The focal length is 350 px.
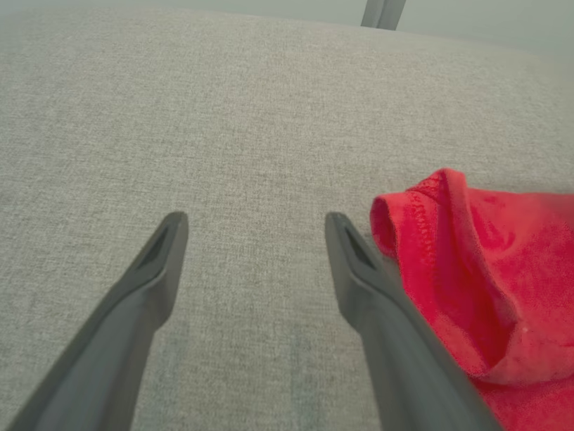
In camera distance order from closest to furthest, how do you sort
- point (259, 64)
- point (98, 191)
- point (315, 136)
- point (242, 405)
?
1. point (242, 405)
2. point (98, 191)
3. point (315, 136)
4. point (259, 64)

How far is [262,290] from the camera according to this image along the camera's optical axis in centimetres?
15.0

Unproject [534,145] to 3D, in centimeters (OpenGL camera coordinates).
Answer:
(16.4, 4.7, -24.2)

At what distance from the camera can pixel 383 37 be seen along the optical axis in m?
0.356

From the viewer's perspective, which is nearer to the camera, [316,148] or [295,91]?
[316,148]

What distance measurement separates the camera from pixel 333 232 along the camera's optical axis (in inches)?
3.90

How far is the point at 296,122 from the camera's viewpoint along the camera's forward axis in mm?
225

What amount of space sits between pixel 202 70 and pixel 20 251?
0.597 ft

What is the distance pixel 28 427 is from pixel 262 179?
0.152 m

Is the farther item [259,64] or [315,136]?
[259,64]

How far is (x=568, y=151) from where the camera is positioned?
24.3cm

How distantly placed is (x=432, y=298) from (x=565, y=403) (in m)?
0.061

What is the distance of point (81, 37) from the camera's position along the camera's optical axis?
0.930 ft

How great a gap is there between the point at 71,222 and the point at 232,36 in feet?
0.786

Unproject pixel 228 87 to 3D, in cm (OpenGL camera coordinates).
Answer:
(-4.2, 9.3, -24.3)

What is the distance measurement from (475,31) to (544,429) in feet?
2.534

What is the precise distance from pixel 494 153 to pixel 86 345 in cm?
24.8

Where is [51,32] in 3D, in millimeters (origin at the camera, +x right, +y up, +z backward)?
(-223, 175, -292)

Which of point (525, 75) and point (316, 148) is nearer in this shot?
point (316, 148)

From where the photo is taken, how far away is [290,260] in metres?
0.161

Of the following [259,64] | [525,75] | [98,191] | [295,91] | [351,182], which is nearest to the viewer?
[98,191]

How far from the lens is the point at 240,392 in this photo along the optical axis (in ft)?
0.418

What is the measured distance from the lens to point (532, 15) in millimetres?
675
